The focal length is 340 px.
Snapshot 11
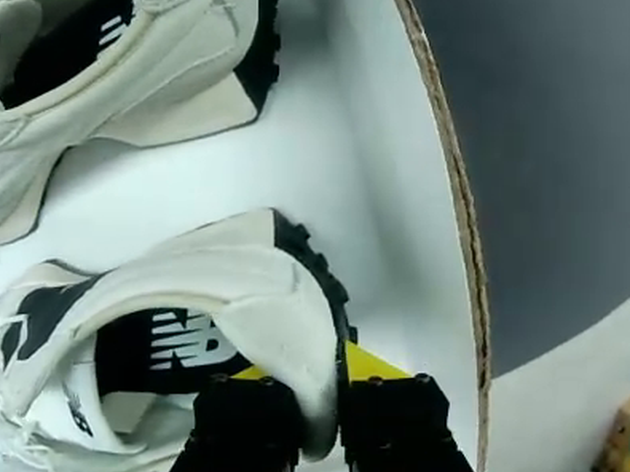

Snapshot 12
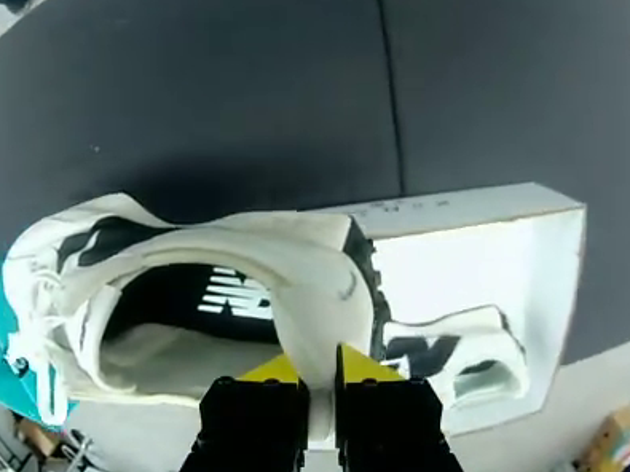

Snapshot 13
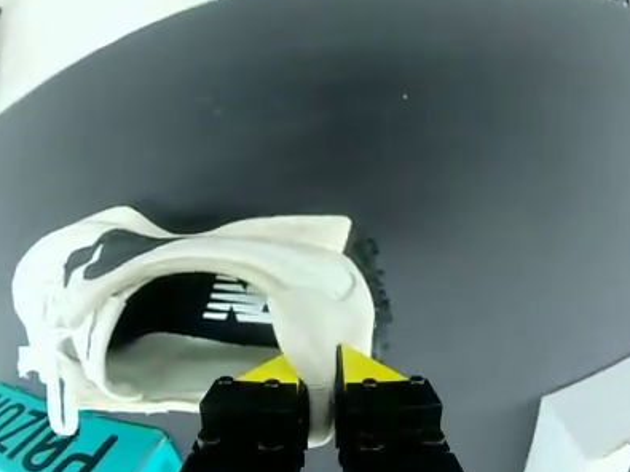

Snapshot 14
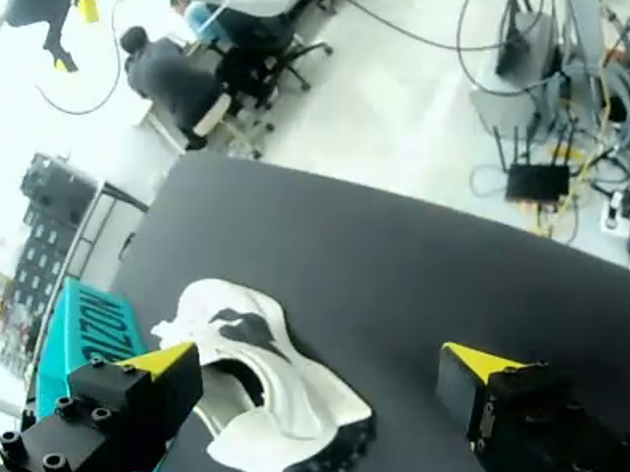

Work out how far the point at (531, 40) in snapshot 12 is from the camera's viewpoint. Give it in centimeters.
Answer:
The distance from the camera to the point at (531, 40) in snapshot 12 is 28.2 centimeters.
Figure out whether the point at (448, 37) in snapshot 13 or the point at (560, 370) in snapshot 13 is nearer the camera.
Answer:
Weighing the point at (560, 370) in snapshot 13 against the point at (448, 37) in snapshot 13 for camera distance, the nearer is the point at (448, 37) in snapshot 13.
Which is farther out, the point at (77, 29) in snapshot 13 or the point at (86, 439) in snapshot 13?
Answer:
Of the point at (77, 29) in snapshot 13 and the point at (86, 439) in snapshot 13, the one farther from the camera is the point at (77, 29) in snapshot 13.
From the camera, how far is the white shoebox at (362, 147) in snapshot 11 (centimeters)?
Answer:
The scene depth at the white shoebox at (362, 147) in snapshot 11 is 17.0 centimeters.
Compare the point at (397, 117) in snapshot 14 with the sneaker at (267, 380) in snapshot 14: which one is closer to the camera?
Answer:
Looking at the point at (397, 117) in snapshot 14 and the sneaker at (267, 380) in snapshot 14, what sits nearer the lens is the sneaker at (267, 380) in snapshot 14.
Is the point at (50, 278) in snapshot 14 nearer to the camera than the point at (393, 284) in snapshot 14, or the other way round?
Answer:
Of the point at (50, 278) in snapshot 14 and the point at (393, 284) in snapshot 14, the one nearer the lens is the point at (393, 284) in snapshot 14.
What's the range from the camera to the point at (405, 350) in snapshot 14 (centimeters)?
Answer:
Looking through the camera, the point at (405, 350) in snapshot 14 is about 25.0 centimeters away.
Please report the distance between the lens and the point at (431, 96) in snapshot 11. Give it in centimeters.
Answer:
The camera is separated from the point at (431, 96) in snapshot 11 by 8.2 centimeters.
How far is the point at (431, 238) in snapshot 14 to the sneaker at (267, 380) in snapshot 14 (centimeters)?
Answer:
The direct distance between the point at (431, 238) in snapshot 14 and the sneaker at (267, 380) in snapshot 14 works out to 17.8 centimeters.
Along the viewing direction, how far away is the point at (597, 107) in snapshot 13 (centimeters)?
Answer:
The estimated depth of the point at (597, 107) in snapshot 13 from the camera is 19.7 centimeters.
